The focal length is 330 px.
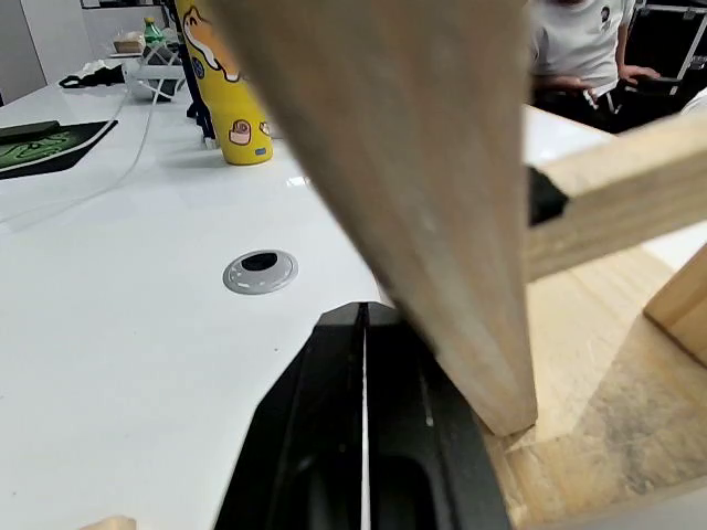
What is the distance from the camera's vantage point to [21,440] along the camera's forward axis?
16.6 cm

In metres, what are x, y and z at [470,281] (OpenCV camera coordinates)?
(0.021, -0.002, 0.065)

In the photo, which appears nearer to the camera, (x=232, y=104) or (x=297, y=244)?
(x=297, y=244)

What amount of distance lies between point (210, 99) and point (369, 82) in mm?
450

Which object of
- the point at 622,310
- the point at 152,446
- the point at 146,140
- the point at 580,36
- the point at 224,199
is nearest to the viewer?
the point at 152,446

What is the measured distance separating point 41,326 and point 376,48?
0.977 feet

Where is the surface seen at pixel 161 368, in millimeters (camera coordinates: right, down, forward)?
(-119, 47, 200)

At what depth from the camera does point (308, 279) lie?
26.2 centimetres

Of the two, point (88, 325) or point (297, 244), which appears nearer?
point (88, 325)

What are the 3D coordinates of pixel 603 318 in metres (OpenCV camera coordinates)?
(0.141, 0.017, 0.195)

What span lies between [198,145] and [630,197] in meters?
0.603

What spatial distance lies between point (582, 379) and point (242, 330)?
0.196 metres

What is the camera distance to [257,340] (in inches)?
8.45

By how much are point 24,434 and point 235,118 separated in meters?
0.381

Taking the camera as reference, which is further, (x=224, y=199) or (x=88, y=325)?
(x=224, y=199)

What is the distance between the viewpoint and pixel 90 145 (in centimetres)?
55.6

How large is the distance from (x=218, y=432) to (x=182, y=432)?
0.018 m

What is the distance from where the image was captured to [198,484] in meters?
0.150

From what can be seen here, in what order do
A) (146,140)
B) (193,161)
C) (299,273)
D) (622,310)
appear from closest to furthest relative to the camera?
(622,310), (299,273), (193,161), (146,140)

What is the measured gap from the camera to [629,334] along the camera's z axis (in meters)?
0.185

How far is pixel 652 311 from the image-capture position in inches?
7.46

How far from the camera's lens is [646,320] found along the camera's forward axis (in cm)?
19.2

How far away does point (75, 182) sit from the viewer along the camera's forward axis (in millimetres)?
433
